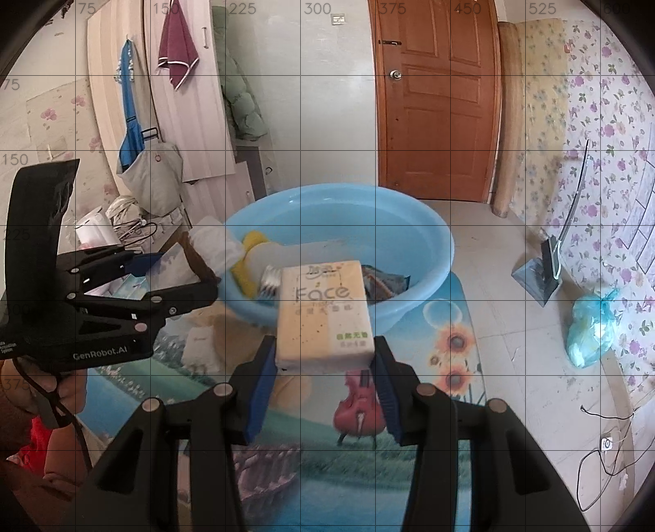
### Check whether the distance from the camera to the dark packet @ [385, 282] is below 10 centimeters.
no

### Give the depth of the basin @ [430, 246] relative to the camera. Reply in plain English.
24.0 centimeters, roughly.

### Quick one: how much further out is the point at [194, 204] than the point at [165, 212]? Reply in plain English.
Looks like 13.5 centimeters.

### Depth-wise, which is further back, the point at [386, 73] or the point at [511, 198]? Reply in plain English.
I think the point at [511, 198].

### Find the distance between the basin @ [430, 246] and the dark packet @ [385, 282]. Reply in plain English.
Somewhere around 6.1 centimeters.

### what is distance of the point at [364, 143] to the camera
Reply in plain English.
It's 140.6 centimeters away.

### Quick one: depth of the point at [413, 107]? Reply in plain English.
120.0 centimeters from the camera.

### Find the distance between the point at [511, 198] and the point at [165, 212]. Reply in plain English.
Around 201.6 centimeters, point to point.

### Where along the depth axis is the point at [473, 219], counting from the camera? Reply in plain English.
Close to 139.9 centimeters.

